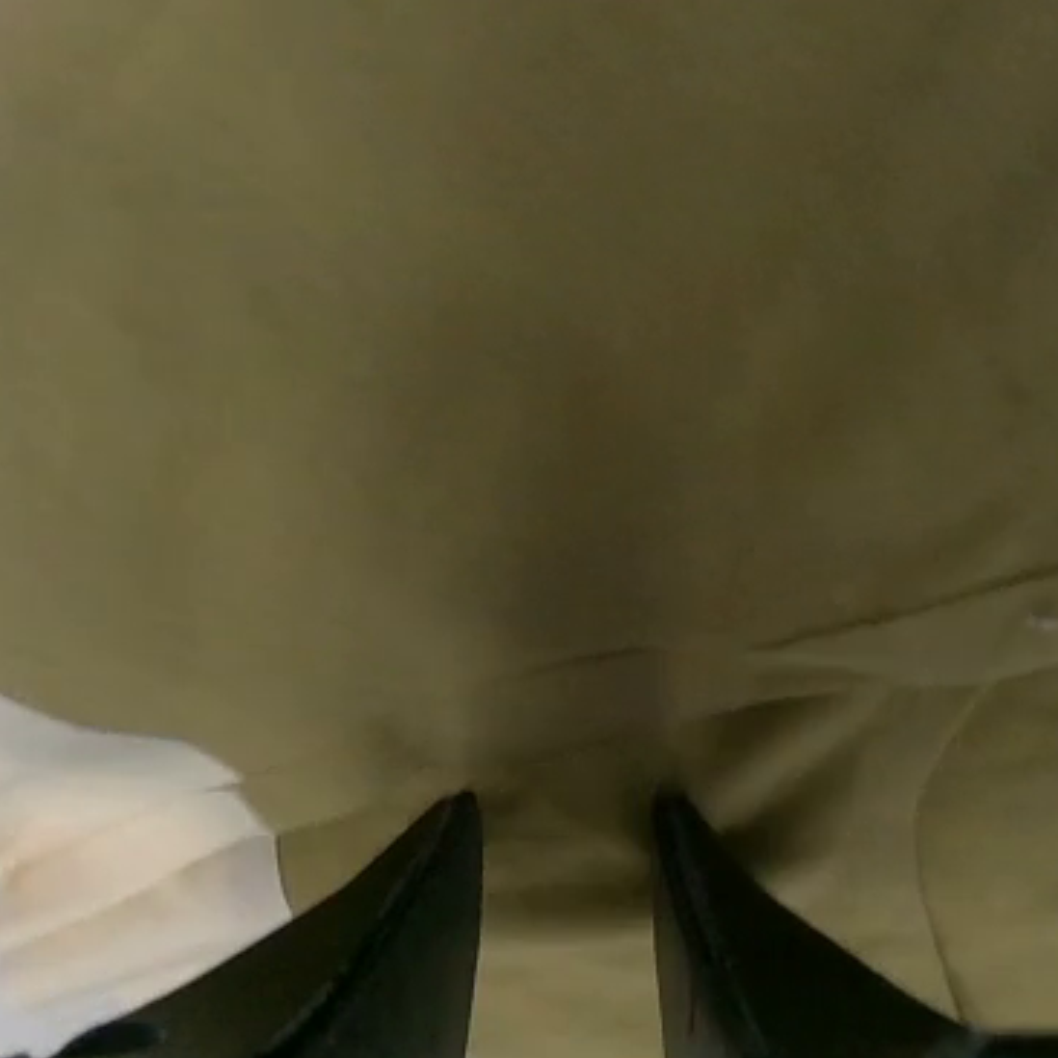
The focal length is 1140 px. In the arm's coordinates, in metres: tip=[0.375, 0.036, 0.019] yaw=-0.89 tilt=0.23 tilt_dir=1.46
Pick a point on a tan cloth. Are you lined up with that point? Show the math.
Tan cloth: at (946, 426)
Going straight down, the gripper lands at: (571, 817)
Error right in the picture ≈ 0.037 m
Error up in the picture ≈ 0.063 m
Picture right, in the arm's axes = (cos(yaw), sin(yaw)) = (cos(-0.89), sin(-0.89)) = (0.629, -0.777)
Picture up, in the arm's axes = (-sin(yaw), cos(yaw)) = (0.777, 0.629)
Move = error right × picture right + error up × picture up = 0.037 × (0.629, -0.777) + 0.063 × (0.777, 0.629) = (0.072, 0.011) m
Goal = tip + move = (0.375, 0.036) + (0.072, 0.011) = (0.447, 0.047) m
Distance to move = √(0.072² + 0.011²) = 0.073 m
Lined up (within 0.02 m)? 0.073 ≥ 0.02, so no
